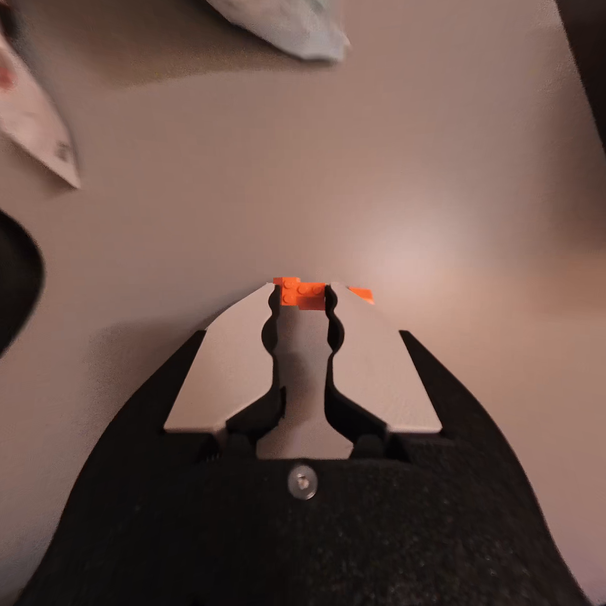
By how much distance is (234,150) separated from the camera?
0.181 m

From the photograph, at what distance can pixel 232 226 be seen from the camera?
0.183m

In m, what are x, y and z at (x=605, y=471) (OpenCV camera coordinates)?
(0.244, 0.135, 0.205)

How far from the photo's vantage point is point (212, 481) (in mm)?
49

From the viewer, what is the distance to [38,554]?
0.177 metres

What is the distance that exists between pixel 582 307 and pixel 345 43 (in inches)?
10.54

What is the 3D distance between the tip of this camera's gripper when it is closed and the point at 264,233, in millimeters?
64

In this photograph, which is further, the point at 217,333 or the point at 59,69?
the point at 59,69

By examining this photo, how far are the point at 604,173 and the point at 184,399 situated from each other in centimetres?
32.3

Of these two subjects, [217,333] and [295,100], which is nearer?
[217,333]

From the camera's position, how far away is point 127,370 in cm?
18.0

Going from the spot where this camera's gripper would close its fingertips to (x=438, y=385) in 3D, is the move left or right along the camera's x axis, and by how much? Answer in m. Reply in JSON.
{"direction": "right", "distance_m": 0.039}

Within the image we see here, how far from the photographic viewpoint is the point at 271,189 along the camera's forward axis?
0.602 feet

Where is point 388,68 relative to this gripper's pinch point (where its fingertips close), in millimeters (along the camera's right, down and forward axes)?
(63, -163, 42)

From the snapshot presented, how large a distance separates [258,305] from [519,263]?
0.682ft

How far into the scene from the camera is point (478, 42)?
190 mm

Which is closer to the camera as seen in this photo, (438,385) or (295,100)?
(438,385)

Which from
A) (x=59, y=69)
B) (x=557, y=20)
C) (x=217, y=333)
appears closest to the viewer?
(x=217, y=333)

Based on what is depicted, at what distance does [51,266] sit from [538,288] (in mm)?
357

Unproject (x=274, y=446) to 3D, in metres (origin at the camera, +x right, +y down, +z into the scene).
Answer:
(-0.021, 0.105, 0.187)

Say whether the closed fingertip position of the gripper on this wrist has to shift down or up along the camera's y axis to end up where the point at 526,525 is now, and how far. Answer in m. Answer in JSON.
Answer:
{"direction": "down", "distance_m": 0.050}

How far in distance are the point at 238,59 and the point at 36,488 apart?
331 millimetres

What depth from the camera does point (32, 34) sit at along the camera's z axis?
0.171 metres

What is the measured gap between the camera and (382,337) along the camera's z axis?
0.091m

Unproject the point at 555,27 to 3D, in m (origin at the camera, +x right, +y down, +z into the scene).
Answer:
(0.192, -0.209, 0.193)

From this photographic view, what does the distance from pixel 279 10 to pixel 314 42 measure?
0.088 feet

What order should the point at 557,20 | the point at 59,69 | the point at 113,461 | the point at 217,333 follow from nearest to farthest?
the point at 113,461 < the point at 217,333 < the point at 59,69 < the point at 557,20
